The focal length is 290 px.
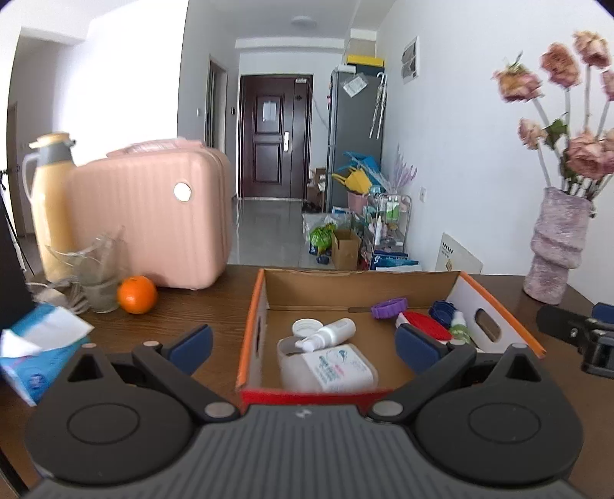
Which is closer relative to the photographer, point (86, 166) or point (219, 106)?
point (86, 166)

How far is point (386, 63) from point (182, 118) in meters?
2.15

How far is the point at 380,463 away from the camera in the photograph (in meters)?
0.04

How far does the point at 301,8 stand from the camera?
246.4 cm

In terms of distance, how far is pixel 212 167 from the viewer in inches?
15.79

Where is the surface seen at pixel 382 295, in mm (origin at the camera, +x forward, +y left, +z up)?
(441, -124, -63)

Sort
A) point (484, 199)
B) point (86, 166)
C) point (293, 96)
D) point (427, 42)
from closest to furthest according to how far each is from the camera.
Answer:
point (86, 166), point (484, 199), point (427, 42), point (293, 96)

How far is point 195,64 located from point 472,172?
9.271 feet

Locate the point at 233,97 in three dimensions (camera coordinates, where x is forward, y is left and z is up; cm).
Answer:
(393.3, 111.4, 249.3)

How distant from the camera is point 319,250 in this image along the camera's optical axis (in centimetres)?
258.0

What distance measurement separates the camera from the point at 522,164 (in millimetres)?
791

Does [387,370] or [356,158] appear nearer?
[387,370]

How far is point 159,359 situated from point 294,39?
4792mm

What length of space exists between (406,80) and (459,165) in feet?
3.73

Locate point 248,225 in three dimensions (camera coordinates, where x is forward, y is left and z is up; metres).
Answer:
(3.467, 0.684, 0.376)

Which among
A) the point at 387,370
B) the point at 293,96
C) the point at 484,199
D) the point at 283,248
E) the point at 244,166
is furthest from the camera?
the point at 244,166

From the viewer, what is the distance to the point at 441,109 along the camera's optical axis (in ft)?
4.64

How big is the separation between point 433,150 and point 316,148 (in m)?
3.13

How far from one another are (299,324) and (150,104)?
2.78 metres

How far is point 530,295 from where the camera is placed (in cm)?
48.7

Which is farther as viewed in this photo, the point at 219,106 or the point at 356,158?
the point at 219,106

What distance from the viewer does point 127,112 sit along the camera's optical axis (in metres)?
2.18

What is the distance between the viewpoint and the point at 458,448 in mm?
42
